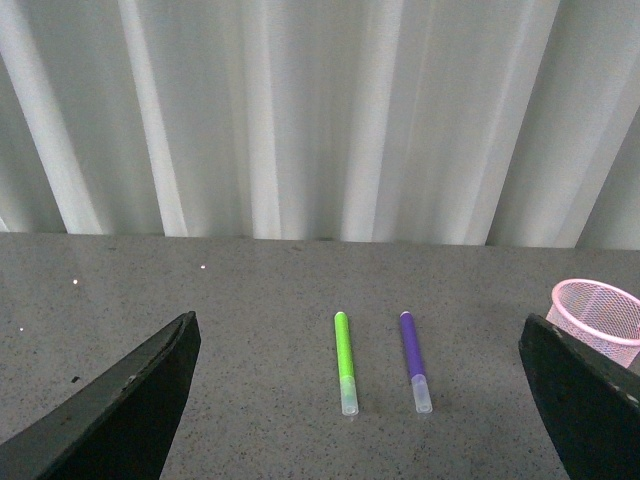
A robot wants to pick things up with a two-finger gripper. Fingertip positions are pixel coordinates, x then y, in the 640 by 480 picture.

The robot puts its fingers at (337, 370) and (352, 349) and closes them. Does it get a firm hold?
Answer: No

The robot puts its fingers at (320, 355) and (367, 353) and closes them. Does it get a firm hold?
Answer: Yes

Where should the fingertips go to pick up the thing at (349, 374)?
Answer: [[328, 359], [361, 359]]

